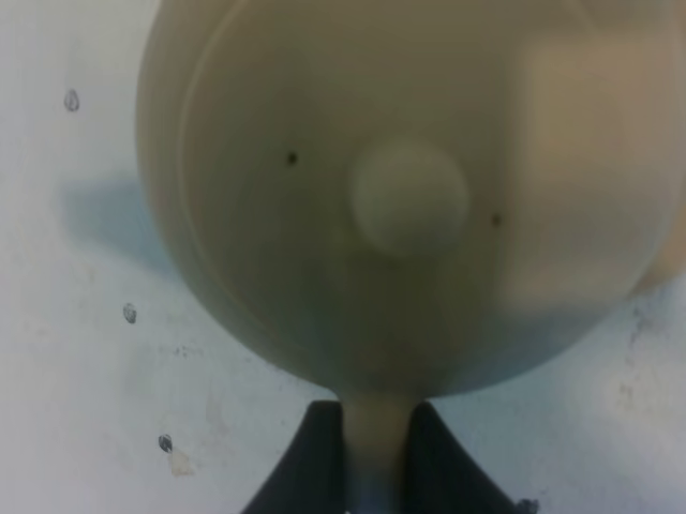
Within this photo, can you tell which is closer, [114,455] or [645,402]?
[645,402]

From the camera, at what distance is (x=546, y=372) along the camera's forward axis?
0.187m

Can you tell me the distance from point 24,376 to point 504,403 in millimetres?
202

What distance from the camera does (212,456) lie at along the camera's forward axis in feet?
0.836

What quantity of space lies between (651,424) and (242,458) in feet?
0.470

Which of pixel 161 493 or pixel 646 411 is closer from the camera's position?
pixel 646 411

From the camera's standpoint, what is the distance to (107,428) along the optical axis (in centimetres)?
27.2

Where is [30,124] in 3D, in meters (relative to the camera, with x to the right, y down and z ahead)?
(-0.106, -0.044, 0.224)

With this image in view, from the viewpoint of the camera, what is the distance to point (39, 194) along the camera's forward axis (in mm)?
235

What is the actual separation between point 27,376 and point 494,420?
0.196 m

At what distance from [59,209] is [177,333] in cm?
6.1

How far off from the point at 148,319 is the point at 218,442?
0.055m

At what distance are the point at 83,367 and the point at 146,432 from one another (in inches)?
1.42

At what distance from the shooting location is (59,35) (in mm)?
205

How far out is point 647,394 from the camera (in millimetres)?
178

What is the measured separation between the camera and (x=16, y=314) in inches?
10.46

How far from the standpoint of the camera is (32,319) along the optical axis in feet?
0.863

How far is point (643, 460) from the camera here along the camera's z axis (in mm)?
187

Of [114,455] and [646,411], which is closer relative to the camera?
[646,411]

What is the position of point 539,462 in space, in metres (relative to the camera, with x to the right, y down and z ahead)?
(0.060, 0.063, 0.200)

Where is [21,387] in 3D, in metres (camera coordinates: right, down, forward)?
(-0.138, 0.057, 0.283)
